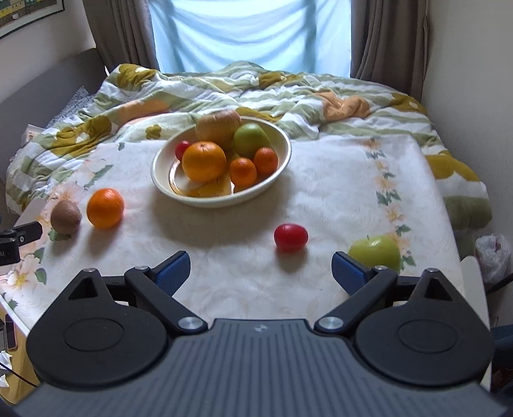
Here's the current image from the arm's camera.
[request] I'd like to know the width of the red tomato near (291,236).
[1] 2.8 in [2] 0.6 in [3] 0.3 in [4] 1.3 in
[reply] 4
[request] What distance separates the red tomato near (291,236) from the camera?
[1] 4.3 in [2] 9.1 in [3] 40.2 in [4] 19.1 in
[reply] 2
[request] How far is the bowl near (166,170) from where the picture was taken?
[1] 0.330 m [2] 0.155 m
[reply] 1
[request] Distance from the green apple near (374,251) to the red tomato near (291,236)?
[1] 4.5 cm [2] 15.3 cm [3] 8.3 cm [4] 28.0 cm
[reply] 3
